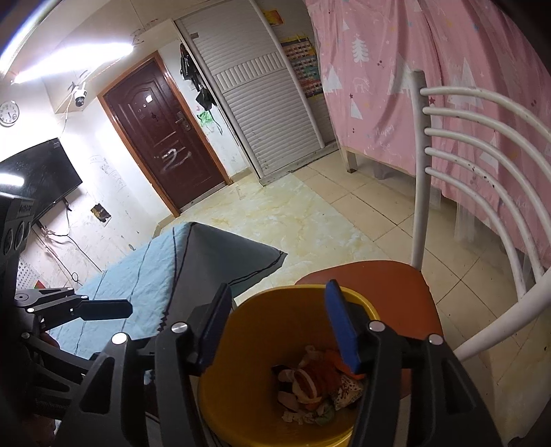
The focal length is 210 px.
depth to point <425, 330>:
314mm
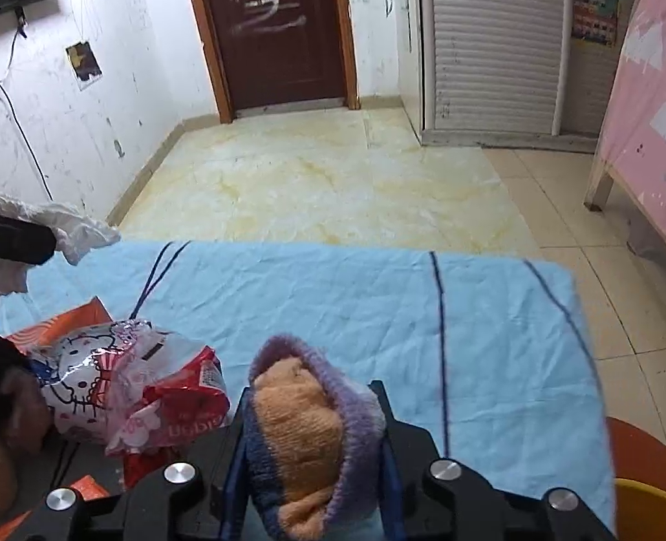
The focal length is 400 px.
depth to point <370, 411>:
91mm
